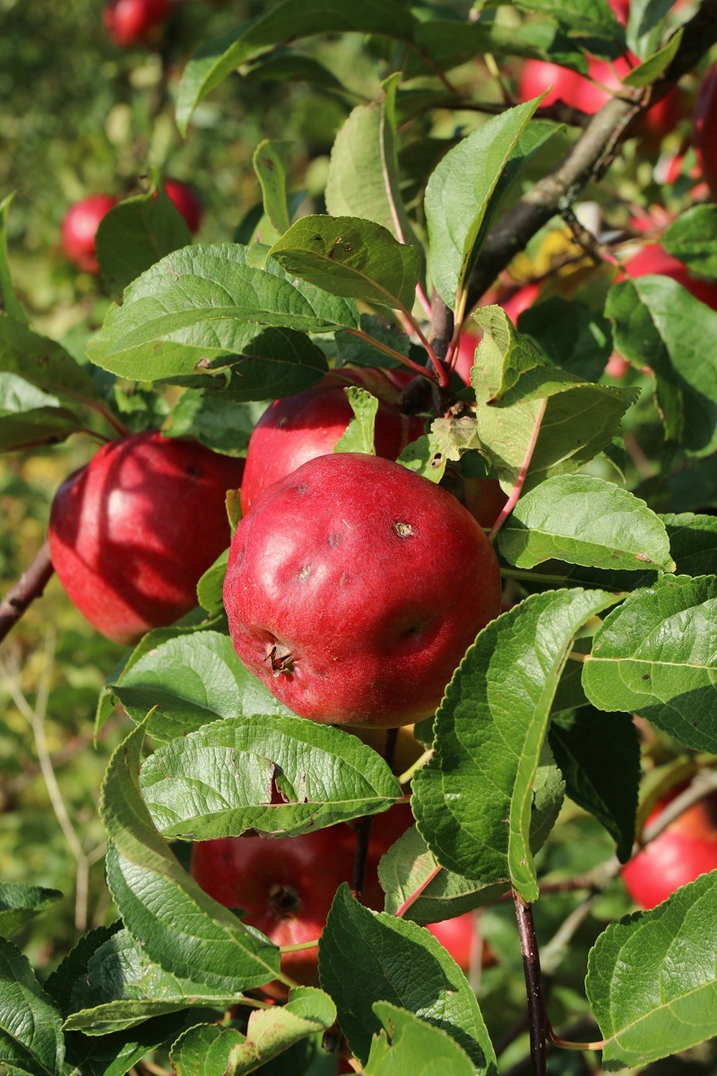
| depth to the green leaf at (497, 741) | 38.7 cm |
| d(the ripe red apple at (359, 591), the green leaf at (497, 741)) | 5.3 cm |
| depth at the ripe red apple at (359, 591) | 38.5 cm |
